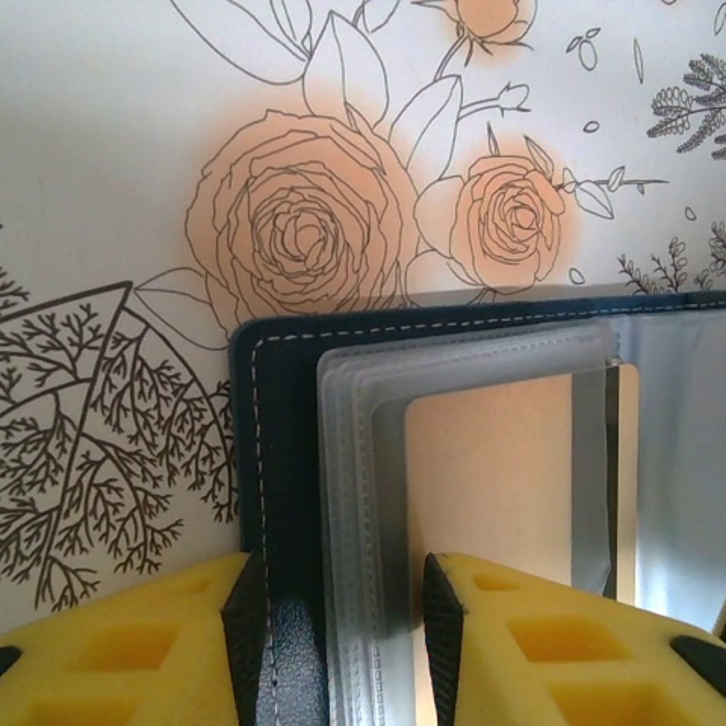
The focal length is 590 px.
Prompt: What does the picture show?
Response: Yellow gripper fingers are over an open dark holder with clear sleeves and a tan card, lying on a white surface decorated with line-drawn flowers.

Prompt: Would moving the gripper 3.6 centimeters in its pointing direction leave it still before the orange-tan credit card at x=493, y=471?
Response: no

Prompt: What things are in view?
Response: A dark stitched holder with clear plastic sleeves, a tan card, a surface with floral and branch drawings, and yellow gripper fingers with black pads.

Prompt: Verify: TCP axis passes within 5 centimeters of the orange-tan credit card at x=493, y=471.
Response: yes

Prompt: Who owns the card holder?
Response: The photo can't tell who owns it.

